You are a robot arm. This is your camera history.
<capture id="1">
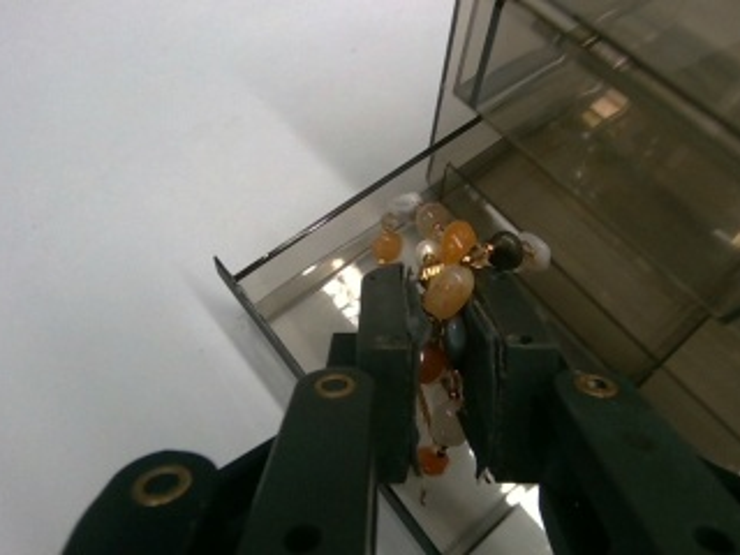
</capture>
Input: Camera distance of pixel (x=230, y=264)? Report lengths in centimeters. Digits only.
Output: 14.7
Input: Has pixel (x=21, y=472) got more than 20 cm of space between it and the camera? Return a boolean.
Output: False
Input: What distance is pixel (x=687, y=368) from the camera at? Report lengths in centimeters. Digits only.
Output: 11.8
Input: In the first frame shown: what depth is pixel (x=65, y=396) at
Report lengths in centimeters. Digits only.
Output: 12.9
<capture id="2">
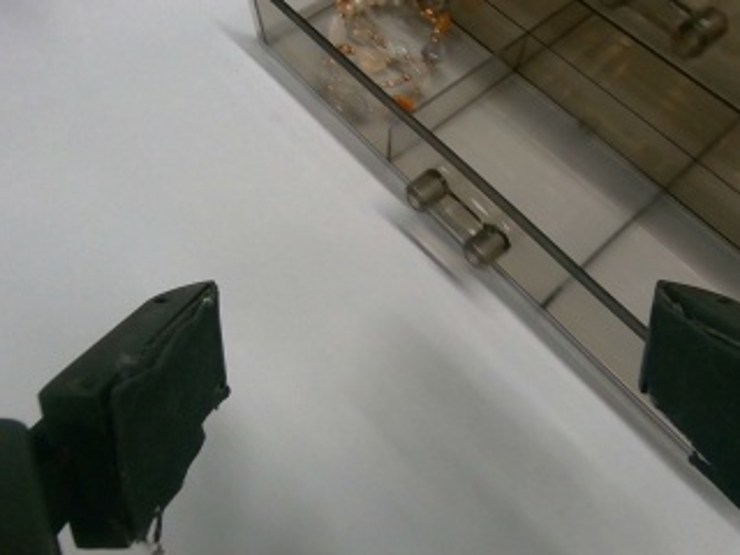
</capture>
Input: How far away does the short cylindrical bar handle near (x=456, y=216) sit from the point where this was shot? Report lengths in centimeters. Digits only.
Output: 15.1
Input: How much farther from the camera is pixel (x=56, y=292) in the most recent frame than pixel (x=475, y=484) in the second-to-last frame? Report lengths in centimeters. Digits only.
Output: 3.8
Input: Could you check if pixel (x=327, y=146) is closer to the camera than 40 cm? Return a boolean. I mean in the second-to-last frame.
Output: True
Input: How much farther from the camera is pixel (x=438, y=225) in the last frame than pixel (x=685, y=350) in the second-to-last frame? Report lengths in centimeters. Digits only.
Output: 4.8
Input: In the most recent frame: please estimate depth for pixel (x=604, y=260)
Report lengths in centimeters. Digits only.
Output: 16.2
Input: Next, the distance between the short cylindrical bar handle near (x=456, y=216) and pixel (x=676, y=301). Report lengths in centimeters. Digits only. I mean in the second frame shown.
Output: 7.7
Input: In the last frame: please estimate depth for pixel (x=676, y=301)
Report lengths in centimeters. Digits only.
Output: 8.2
